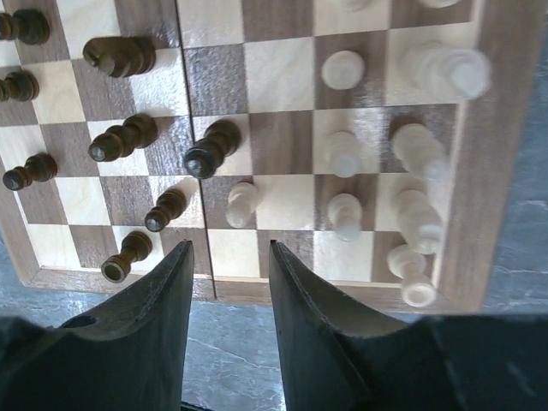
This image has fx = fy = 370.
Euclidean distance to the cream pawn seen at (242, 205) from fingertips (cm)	3
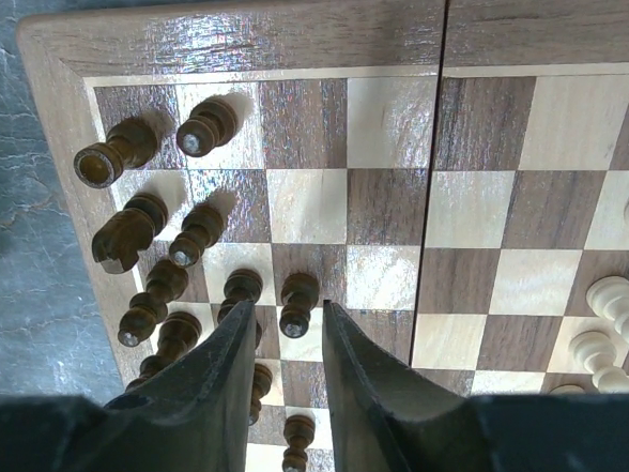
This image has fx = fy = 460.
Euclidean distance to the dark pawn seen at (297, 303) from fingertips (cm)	3
